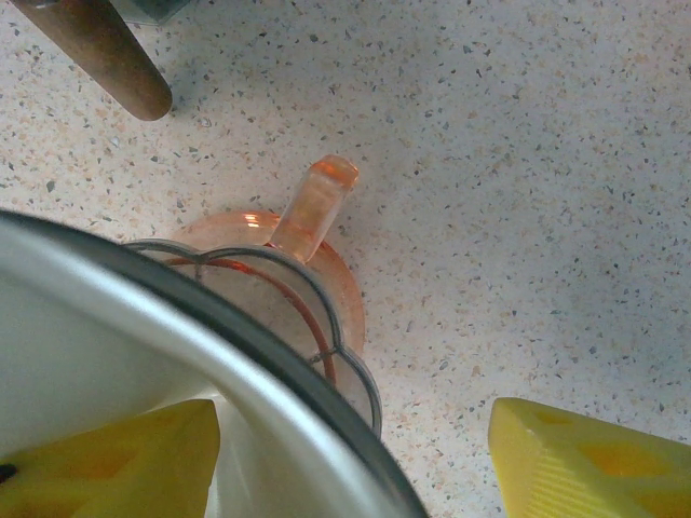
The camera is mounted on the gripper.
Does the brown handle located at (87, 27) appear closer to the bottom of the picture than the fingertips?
No.
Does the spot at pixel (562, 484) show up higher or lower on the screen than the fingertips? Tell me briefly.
The spot at pixel (562, 484) is lower in the image.
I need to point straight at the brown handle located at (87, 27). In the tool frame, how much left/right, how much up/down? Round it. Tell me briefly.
Move 0.07 m to the left and 0.08 m up.
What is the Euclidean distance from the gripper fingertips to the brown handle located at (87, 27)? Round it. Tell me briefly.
I estimate 0.12 m.
